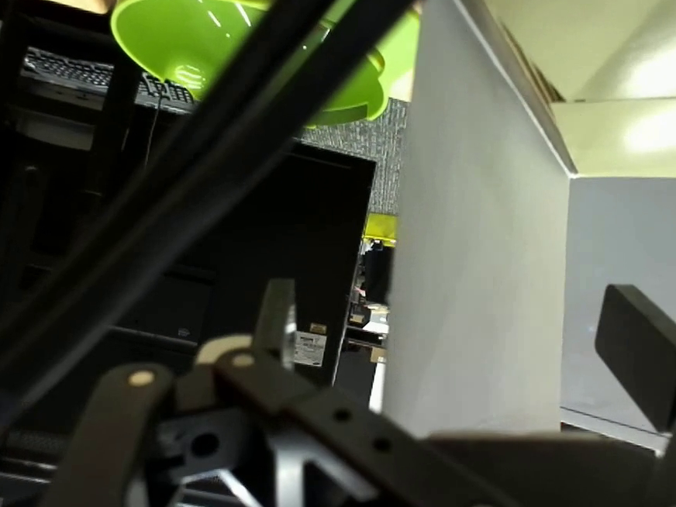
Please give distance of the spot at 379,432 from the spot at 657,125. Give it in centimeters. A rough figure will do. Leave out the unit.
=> 15
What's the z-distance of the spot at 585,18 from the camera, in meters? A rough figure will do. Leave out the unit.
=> 0.13
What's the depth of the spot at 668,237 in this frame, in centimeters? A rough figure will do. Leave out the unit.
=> 160
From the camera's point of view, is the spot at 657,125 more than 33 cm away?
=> no
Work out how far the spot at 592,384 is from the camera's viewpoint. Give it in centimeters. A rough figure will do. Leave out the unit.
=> 160
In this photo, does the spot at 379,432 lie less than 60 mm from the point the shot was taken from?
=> no
